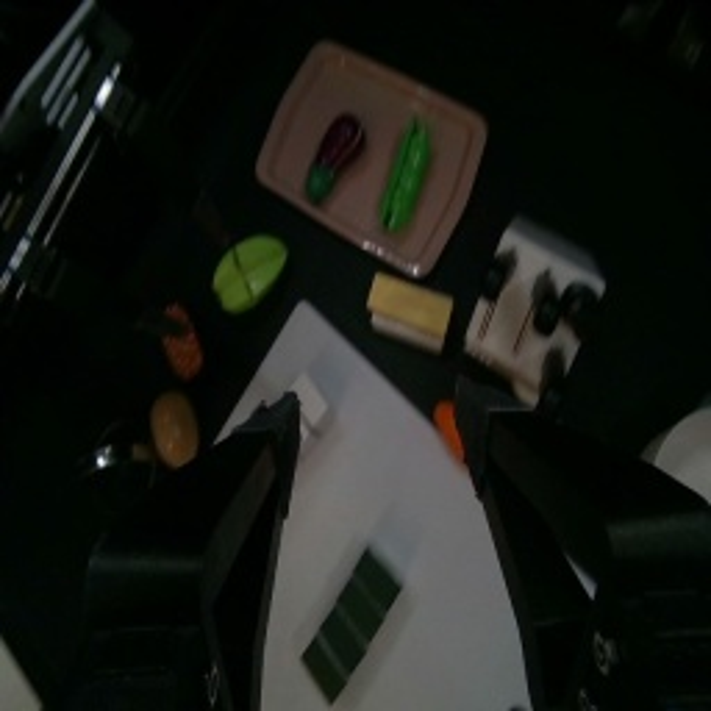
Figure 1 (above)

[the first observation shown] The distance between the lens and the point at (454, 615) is 37.6 cm.
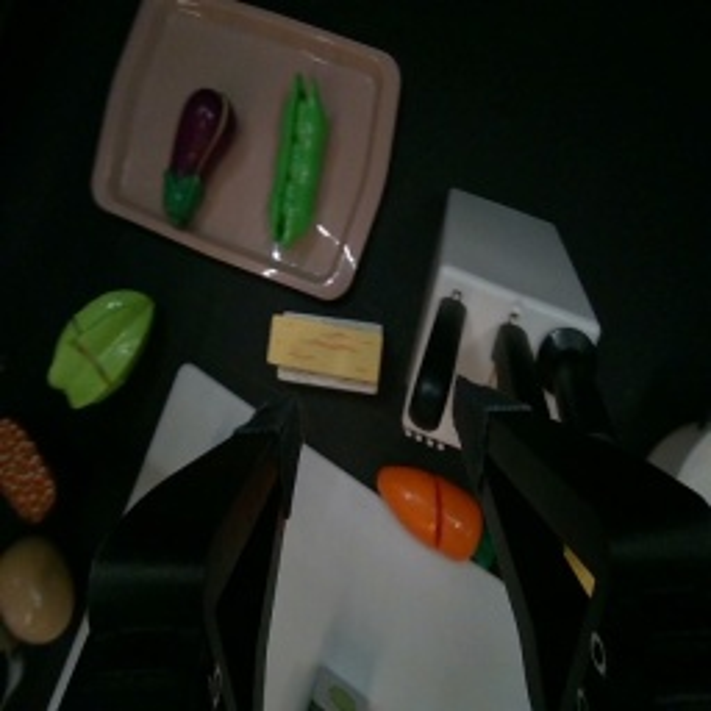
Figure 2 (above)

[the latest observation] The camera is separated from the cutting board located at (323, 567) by 31.5 cm.
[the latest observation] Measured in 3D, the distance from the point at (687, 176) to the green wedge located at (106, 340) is 42.5 cm.
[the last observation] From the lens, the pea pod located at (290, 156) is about 31.1 cm away.
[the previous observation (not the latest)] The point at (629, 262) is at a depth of 40.7 cm.
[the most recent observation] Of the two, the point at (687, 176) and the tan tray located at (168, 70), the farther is the tan tray located at (168, 70).
